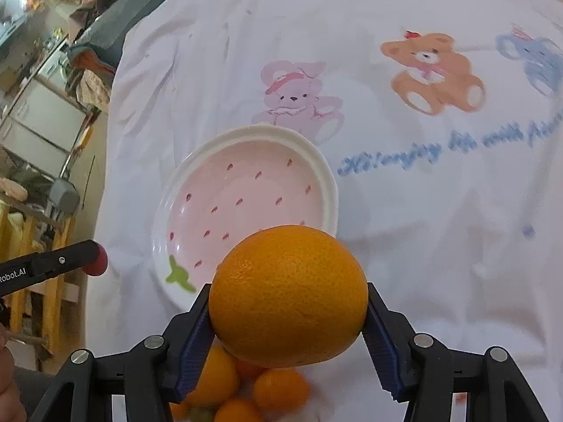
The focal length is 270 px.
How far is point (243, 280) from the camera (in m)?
0.085
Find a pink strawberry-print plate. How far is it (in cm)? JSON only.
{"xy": [258, 177], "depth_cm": 28.2}
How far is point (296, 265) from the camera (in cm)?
8.5
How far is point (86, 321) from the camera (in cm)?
28.8
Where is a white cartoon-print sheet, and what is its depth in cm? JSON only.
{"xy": [474, 105], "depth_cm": 20.5}
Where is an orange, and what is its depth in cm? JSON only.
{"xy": [288, 296], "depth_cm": 8.1}
